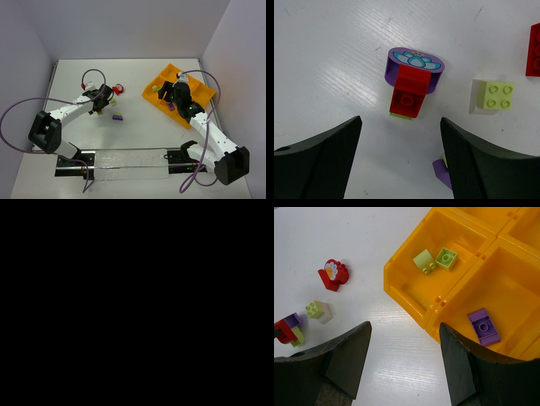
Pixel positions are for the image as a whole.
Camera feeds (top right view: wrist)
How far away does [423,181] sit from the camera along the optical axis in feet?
0.801

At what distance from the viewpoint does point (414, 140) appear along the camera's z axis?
9.12 inches

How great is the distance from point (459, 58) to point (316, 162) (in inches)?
7.62

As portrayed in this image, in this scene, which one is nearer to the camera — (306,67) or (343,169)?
(343,169)

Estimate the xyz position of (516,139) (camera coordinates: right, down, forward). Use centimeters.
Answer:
(15.9, 5.6, 23.2)

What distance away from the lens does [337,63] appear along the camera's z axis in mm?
211

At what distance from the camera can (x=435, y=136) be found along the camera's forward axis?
9.08 inches

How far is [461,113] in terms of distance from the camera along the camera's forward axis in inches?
8.83

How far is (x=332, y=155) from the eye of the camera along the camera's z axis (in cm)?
9.4

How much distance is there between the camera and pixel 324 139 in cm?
9.2

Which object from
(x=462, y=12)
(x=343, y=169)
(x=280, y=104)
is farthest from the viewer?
(x=280, y=104)

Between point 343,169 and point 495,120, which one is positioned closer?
point 343,169

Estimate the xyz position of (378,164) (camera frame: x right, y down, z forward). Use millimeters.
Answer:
(-40, 94, 239)

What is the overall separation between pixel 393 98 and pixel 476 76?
119mm

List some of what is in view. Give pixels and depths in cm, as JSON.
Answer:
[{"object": "loose yellow-green brick", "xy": [497, 95], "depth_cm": 18.1}, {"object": "red brick", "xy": [533, 49], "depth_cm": 20.1}]

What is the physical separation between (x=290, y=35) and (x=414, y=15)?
15.9 cm

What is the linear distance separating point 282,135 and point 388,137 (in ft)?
0.496

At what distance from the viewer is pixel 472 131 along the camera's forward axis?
0.229m
